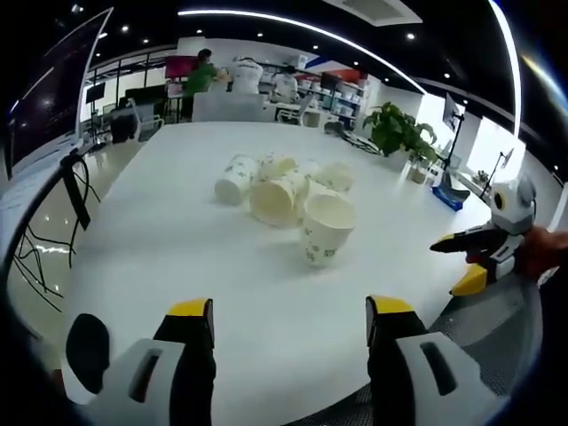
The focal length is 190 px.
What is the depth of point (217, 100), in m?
0.906
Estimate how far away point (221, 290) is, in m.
0.202
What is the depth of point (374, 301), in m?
0.094
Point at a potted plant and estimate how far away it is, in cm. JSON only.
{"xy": [395, 133], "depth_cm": 68.0}
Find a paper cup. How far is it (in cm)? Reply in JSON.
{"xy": [326, 239], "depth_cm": 21.5}
